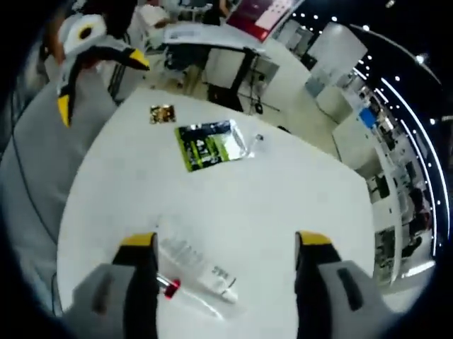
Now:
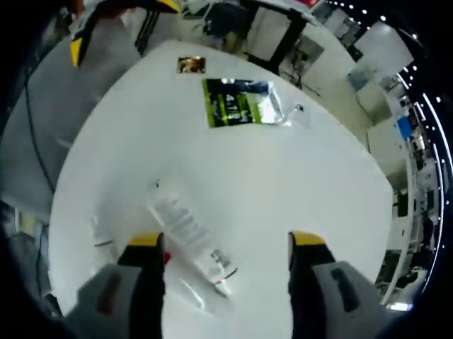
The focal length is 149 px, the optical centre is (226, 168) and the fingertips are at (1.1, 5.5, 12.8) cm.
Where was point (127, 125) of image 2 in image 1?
[116, 177]
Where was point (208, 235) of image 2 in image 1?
[207, 258]
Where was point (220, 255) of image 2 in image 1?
[220, 269]
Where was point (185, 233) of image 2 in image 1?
[188, 259]
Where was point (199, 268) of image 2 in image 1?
[203, 284]
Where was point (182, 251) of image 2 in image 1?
[187, 274]
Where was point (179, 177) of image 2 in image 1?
[172, 217]
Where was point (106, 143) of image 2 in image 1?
[100, 195]
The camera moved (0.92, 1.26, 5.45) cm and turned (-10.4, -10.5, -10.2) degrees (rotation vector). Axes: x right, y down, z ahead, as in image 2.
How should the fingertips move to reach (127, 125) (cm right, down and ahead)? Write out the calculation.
Match in image 1: (116, 177)
Lens distortion: too large to triangulate
Estimated depth ≈ 19.5 cm
Right of the camera ≈ -16.3 cm
Down from the camera ≈ -7.0 cm
Offset = (right, down, depth) - fingertips = (-16.3, -7.0, 19.5) - (1.1, 5.5, 12.8) = (-17.4, -12.5, 6.7) cm
Would closing now pinch that exact spot? no
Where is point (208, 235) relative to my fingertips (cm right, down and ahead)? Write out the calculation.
Match in image 1: (207, 258)
Lens distortion: too large to triangulate
Estimated depth ≈ 17.6 cm
Right of the camera ≈ -2.4 cm
Down from the camera ≈ 8.7 cm
Offset = (right, down, depth) - fingertips = (-2.4, 8.7, 17.6) - (1.1, 5.5, 12.8) = (-3.5, 3.2, 4.8) cm
Would closing now pinch that exact spot? no
